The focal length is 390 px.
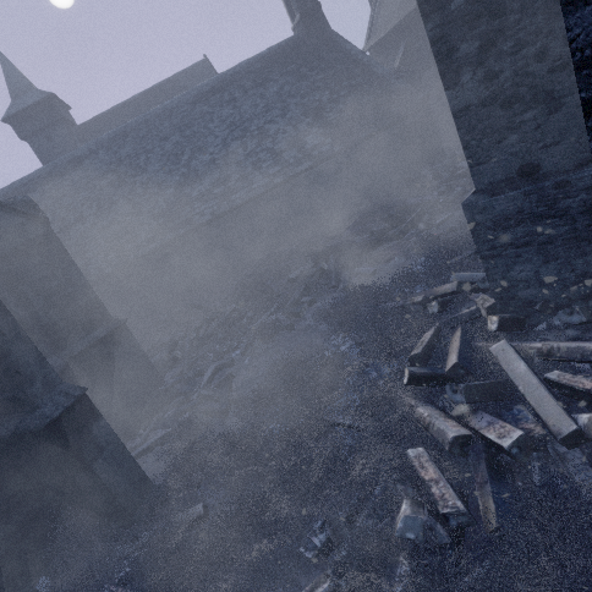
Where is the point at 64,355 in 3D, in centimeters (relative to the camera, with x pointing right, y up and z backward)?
(-470, -120, -759)

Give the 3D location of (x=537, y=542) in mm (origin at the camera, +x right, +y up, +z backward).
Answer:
(1911, -1967, -3187)

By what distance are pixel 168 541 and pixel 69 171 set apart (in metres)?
21.4

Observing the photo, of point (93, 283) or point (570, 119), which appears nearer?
point (570, 119)

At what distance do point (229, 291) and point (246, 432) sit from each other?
32.4 ft

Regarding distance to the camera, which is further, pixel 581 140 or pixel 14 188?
pixel 14 188

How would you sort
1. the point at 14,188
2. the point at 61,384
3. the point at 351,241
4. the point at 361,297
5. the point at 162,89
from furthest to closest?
1. the point at 162,89
2. the point at 14,188
3. the point at 351,241
4. the point at 361,297
5. the point at 61,384

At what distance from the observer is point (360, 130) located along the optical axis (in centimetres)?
1803

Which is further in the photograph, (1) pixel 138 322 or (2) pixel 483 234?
(1) pixel 138 322

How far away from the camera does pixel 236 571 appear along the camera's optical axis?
407 centimetres

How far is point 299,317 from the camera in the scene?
1036cm

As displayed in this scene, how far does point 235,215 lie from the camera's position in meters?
17.6

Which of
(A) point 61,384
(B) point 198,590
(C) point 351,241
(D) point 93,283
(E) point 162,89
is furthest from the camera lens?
(E) point 162,89

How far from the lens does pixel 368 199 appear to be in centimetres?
1776

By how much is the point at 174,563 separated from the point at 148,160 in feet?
62.8

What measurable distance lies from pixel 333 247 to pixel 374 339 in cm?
584

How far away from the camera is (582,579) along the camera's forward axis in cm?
274

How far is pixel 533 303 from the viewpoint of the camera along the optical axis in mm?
5414

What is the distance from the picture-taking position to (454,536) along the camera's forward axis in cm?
364

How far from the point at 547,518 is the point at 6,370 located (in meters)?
5.84

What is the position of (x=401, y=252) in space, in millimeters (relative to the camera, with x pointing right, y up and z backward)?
(2901, 1194, -11142)

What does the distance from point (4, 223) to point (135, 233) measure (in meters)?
10.6

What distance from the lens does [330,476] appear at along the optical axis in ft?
14.8
